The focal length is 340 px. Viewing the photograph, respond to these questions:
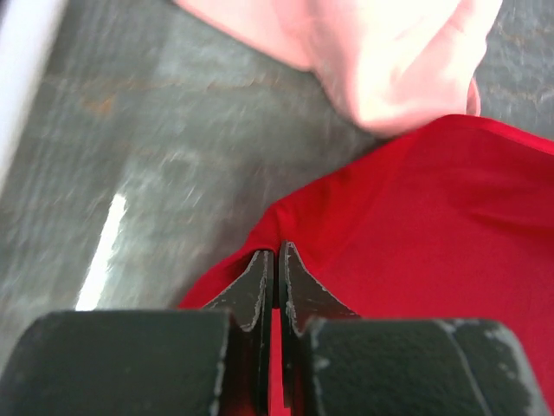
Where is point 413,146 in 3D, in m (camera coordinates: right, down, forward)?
(0.093, -0.044, 0.238)

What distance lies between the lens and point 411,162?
24.3 cm

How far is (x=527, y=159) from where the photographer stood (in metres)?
0.25

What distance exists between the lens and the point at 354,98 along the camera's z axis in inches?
8.02

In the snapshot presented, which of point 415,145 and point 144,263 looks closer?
point 144,263

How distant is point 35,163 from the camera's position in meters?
0.20

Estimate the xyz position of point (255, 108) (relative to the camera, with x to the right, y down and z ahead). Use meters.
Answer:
(-0.017, -0.068, 0.229)

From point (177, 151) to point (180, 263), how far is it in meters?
0.07

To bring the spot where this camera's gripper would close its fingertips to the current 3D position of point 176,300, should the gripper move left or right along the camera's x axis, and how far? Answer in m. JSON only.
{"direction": "left", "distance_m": 0.068}

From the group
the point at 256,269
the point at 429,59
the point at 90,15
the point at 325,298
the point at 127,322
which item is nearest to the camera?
the point at 127,322

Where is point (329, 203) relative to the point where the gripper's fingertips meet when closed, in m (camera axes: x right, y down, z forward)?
(0.032, -0.023, 0.064)

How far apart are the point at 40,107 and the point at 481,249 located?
32.5 centimetres

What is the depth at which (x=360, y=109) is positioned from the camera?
211 mm

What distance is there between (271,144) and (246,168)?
2.4 cm

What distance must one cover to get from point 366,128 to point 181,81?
0.12 meters

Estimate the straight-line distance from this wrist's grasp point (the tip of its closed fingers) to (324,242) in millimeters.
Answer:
71

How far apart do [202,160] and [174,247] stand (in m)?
0.06

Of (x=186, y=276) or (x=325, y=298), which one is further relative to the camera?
(x=186, y=276)

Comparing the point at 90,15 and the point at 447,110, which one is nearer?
the point at 90,15

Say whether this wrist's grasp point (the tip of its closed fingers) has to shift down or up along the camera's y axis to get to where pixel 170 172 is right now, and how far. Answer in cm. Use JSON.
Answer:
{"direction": "up", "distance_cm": 4.3}

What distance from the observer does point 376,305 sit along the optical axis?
24.3 cm

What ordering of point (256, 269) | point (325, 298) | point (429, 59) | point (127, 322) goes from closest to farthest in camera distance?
point (127, 322) → point (325, 298) → point (256, 269) → point (429, 59)

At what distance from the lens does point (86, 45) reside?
0.654 ft

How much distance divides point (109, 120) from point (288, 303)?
0.18 metres

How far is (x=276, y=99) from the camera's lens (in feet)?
0.76

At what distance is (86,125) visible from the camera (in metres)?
0.20

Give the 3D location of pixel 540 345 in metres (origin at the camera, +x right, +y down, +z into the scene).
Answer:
(0.223, 0.117, 0.288)
